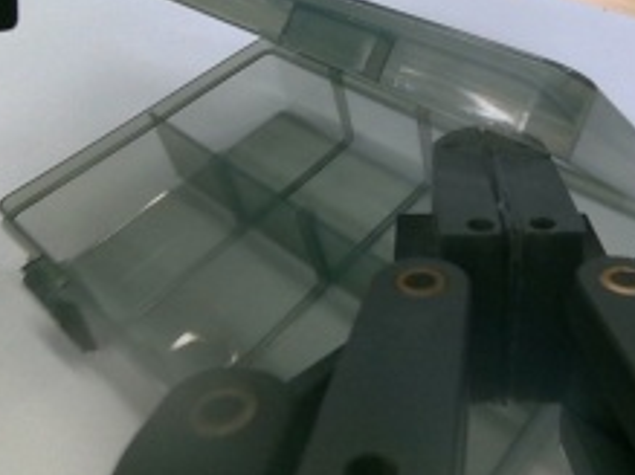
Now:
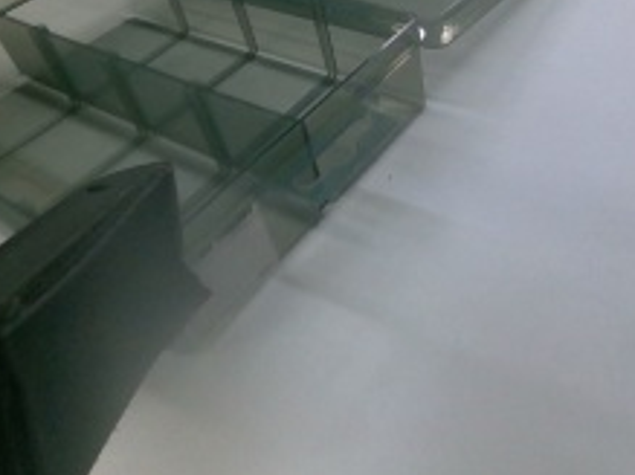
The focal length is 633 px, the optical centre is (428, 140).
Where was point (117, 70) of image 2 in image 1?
[314, 224]
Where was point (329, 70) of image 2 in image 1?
hidden
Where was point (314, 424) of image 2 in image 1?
out of view
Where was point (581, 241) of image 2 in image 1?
out of view
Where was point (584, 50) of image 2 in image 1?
out of view
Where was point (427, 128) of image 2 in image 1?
out of view
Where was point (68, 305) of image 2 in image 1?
on the gripper
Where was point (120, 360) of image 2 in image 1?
on the gripper
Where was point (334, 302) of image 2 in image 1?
out of view
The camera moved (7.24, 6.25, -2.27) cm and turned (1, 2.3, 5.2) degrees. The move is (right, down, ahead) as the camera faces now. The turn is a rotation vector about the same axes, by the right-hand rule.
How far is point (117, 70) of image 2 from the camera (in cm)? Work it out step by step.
Same point in image 1: (314, 224)
Lens distortion: small
Without the rotation = (314, 224) rotated by (-1, -2.3, -5.2) degrees = (296, 247)
Shift in x = 296 − 117 = 179 px
Pixels from centre = 296 − 428 = -132 px
Depth = (focal length × move right − pixels from centre × move ahead) ÷ shift = (633 × 7.24 − (-132) × (-2.27)) ÷ 179 = (4582.92 − 299.64) ÷ 179 = 4283.28 ÷ 179 = 23.9 cm
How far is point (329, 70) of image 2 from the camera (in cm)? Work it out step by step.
Same point in image 1: hidden, so can't triangulate
Depth ≈ 26.9 cm
